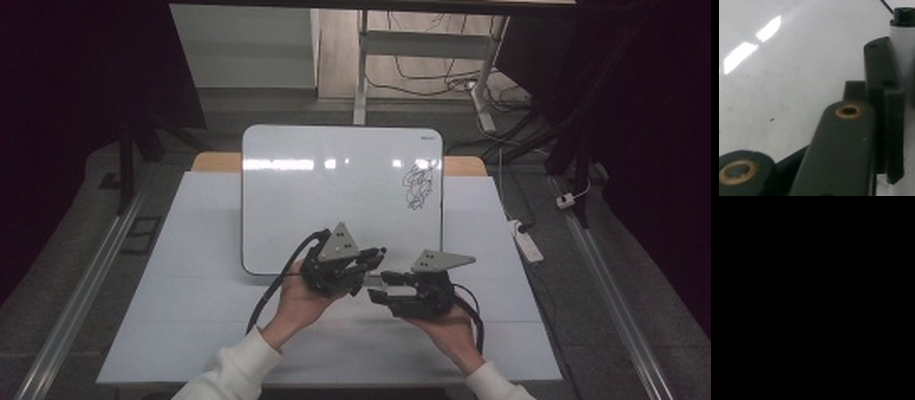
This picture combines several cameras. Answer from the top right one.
- The spot at pixel (892, 3) is how far from the camera? Tell me briefly.
- 390 mm from the camera.
- Say the depth of the white marker located at (908, 59). Tell me briefly.
- The white marker located at (908, 59) sits about 109 mm away.
- camera to the spot at pixel (776, 151) distance pls
Tell me briefly.
- It's about 207 mm away.
- What distance separates the spot at pixel (825, 13) from the camera? Tell me briefly.
- 244 mm from the camera.
- what is distance of the spot at pixel (728, 171) to the camera
Tell me briefly.
- 70 mm.
